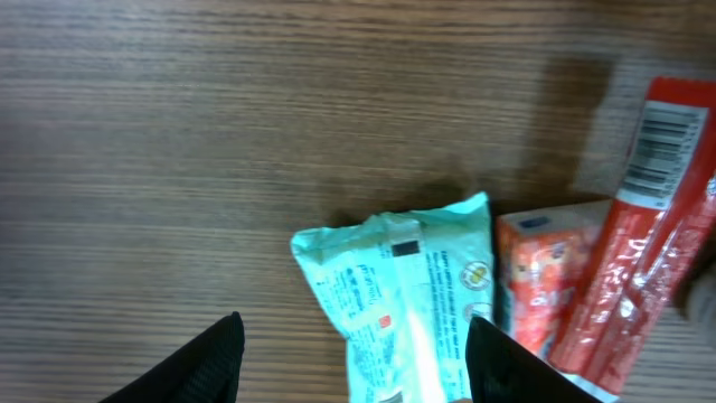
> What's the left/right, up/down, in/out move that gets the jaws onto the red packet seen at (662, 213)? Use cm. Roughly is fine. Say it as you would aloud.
Nine centimetres right, then two centimetres up, then three centimetres forward.
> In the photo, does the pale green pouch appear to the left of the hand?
No.
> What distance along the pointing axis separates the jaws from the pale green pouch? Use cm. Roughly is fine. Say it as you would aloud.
Five centimetres.
